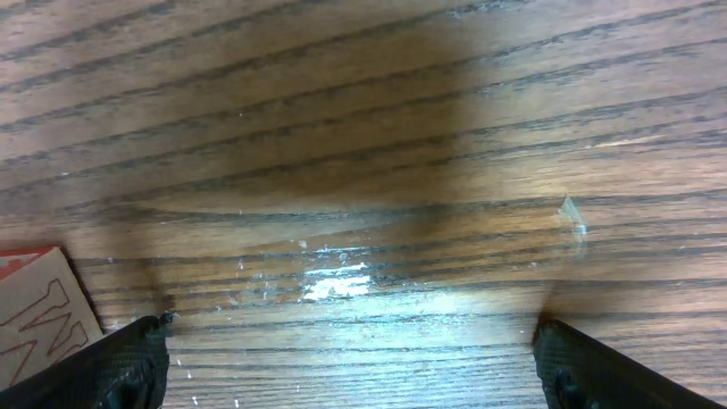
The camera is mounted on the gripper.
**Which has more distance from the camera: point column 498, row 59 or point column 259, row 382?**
point column 259, row 382

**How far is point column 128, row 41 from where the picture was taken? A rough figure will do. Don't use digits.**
seven centimetres

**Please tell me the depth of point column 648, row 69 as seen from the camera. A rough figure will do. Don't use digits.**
seven centimetres

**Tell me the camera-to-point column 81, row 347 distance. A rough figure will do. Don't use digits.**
nine centimetres

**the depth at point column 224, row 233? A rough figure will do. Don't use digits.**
nine centimetres

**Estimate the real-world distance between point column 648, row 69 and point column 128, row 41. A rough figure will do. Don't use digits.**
ten centimetres

